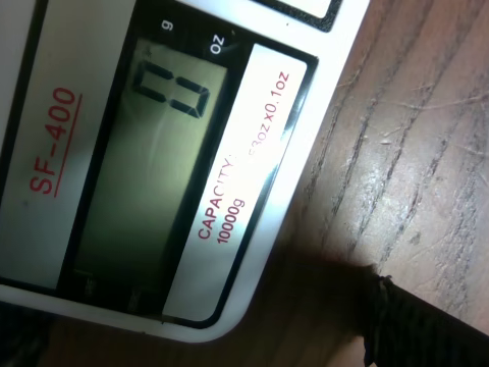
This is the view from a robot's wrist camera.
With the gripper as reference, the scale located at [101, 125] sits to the left.
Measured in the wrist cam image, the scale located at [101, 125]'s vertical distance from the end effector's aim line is 5.2 cm up.
